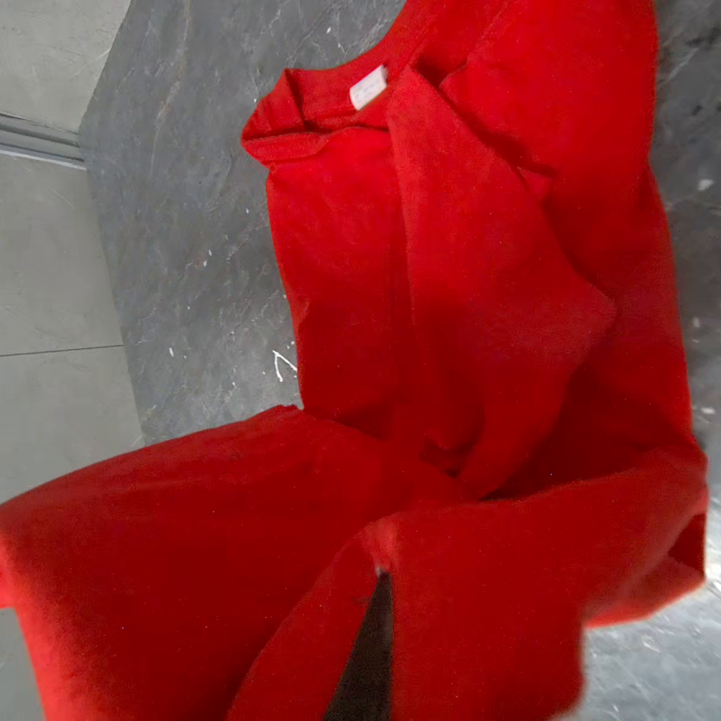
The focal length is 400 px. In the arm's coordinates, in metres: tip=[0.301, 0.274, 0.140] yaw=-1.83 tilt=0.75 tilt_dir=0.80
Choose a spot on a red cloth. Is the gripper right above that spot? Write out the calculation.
Red cloth: at (488, 461)
Where the gripper would land: (579, 444)
Offset right in the image ≈ -0.034 m
Offset up in the image ≈ -0.009 m
Image right, in the arm's axes = (cos(yaw), sin(yaw)) = (cos(-1.83), sin(-1.83)) = (-0.256, -0.967)
Image up, in the arm's axes = (-sin(yaw), cos(yaw)) = (0.967, -0.256)
Move = offset right × image right + offset up × image up = -0.034 × (-0.256, -0.967) + (-0.009) × (0.967, -0.256) = (0.000, 0.035) m
Goal = tip + move = (0.301, 0.274) + (0.000, 0.035) = (0.301, 0.309) m
Distance to move = √(0.000² + 0.035²) = 0.035 m
Lined up (within 0.02 m)? 0.035 ≥ 0.02, so no
